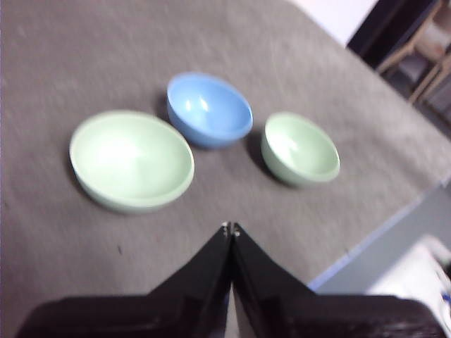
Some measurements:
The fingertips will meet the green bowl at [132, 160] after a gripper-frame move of 12.9 cm to the left, 6.5 cm down and 28.2 cm forward.
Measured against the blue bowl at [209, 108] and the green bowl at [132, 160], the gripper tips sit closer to the green bowl.
